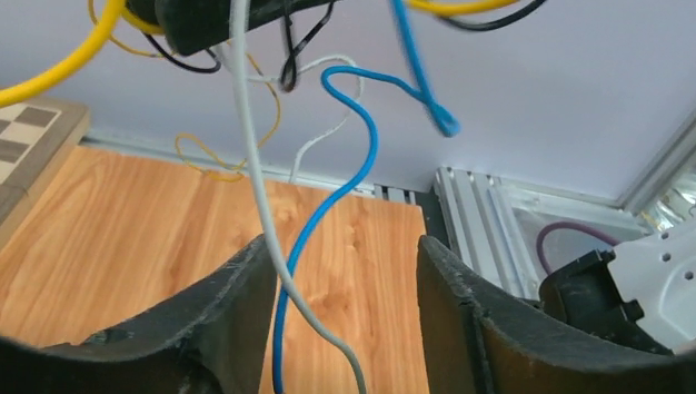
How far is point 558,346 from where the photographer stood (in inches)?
2.79

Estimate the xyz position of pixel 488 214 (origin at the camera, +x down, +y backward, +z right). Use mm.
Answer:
(22, -610, 179)

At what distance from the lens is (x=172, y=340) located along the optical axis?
2.80 inches

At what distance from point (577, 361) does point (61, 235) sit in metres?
0.47

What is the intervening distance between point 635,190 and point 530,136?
0.635 feet

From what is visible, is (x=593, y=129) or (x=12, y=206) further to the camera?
(x=593, y=129)

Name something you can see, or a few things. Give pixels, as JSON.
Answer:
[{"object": "grey-white wire", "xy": [255, 164]}, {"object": "blue wire", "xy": [344, 190]}]

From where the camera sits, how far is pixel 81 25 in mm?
512

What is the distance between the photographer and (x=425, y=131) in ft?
2.04

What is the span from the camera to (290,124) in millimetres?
602

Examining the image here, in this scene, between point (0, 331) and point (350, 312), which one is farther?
point (350, 312)

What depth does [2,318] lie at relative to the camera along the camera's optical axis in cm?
36.7

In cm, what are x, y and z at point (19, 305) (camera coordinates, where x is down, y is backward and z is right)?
(8.5, -37.8, -25.9)

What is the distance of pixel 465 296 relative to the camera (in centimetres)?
9.7

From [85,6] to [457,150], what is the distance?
0.47m

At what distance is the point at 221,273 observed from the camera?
10.9 centimetres

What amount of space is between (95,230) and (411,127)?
14.98 inches

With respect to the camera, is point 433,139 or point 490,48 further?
point 433,139
